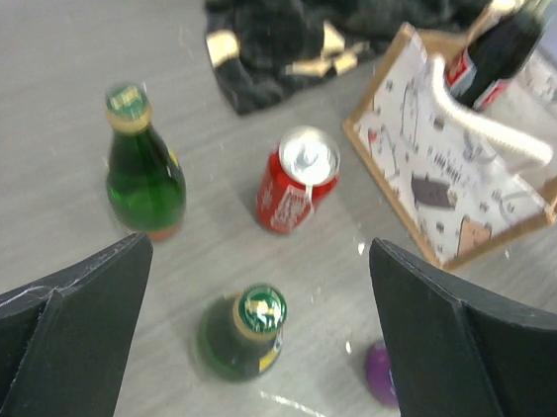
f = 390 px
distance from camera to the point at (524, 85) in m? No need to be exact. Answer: 0.40
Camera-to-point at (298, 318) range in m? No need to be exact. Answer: 0.39
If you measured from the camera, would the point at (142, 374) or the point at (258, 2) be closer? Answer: point at (142, 374)
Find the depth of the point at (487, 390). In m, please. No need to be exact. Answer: 0.07
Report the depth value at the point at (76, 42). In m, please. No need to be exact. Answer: 0.47
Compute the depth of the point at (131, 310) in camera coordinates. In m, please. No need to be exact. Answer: 0.13
